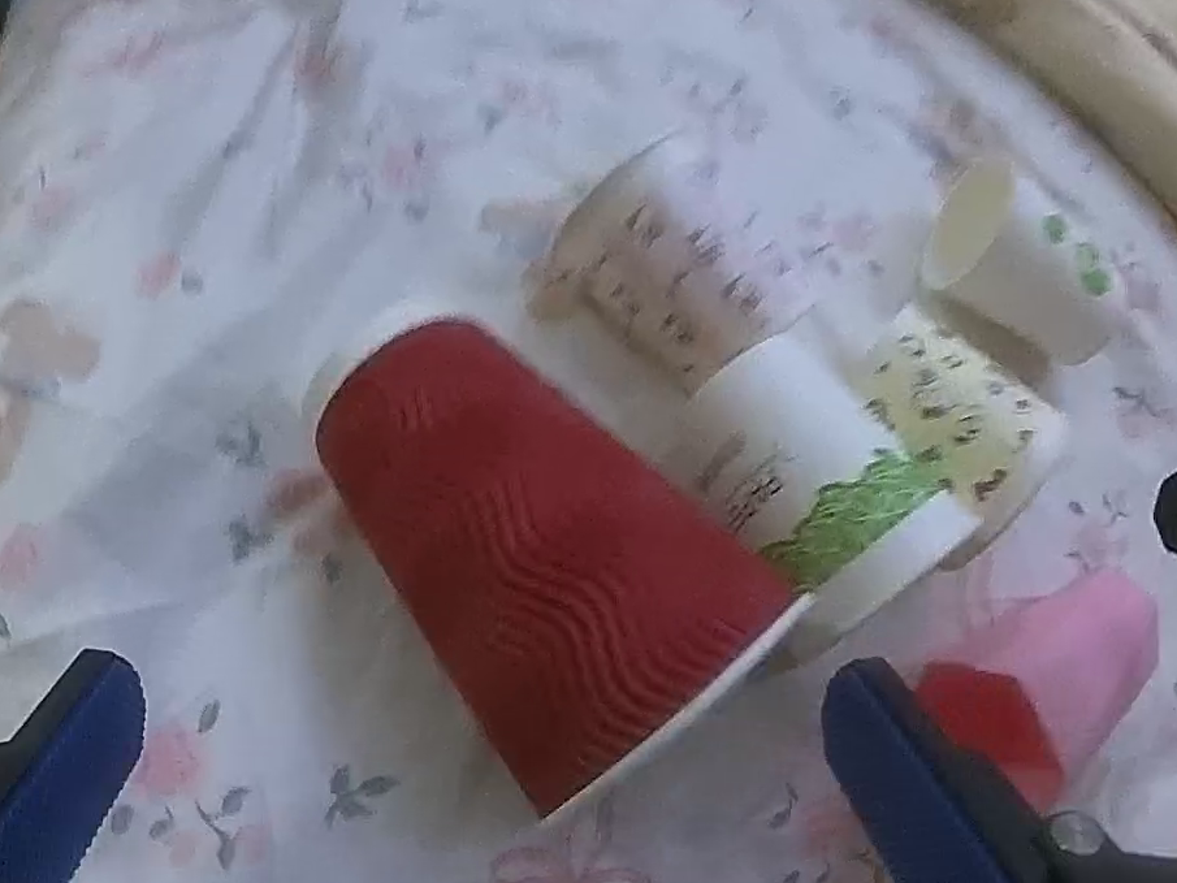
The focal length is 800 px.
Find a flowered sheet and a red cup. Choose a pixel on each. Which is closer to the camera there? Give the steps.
Flowered sheet: at (334, 34), depth ≈ 31.4 cm
Red cup: at (580, 604), depth ≈ 16.4 cm
Compare the depths: 16.4 < 31.4
Closer to the camera: red cup
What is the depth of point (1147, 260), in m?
0.317
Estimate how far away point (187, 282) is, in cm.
24.4
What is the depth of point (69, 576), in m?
0.202
